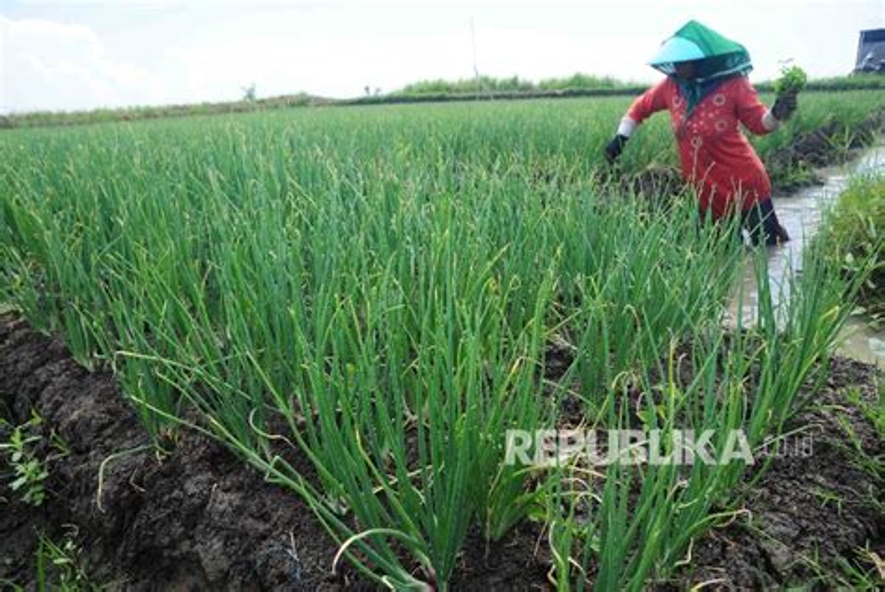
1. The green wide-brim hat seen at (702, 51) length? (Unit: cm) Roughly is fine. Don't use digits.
Thirty-seven centimetres.
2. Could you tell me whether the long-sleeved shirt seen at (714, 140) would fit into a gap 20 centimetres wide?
No.
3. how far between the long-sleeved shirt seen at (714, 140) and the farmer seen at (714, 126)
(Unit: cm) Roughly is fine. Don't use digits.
Seven centimetres.
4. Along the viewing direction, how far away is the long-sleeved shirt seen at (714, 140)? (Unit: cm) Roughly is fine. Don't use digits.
Four hundred twenty-eight centimetres.
